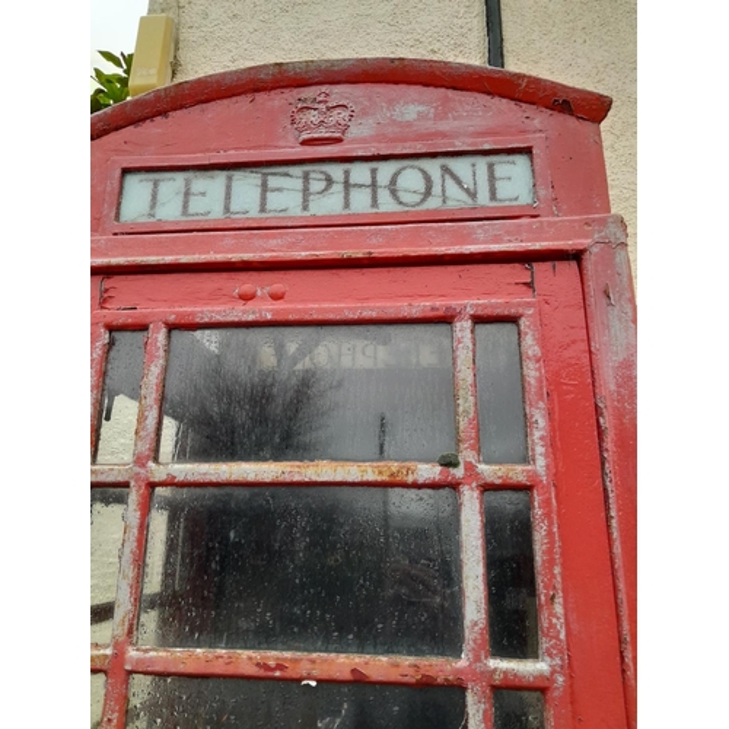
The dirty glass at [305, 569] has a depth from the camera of 45.1 inches.
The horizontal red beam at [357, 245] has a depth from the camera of 48.2 inches.
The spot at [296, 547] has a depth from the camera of 45.5 inches.
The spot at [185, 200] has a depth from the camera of 51.4 inches.
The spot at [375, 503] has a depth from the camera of 45.4 inches.
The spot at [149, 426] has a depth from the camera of 47.5 inches.
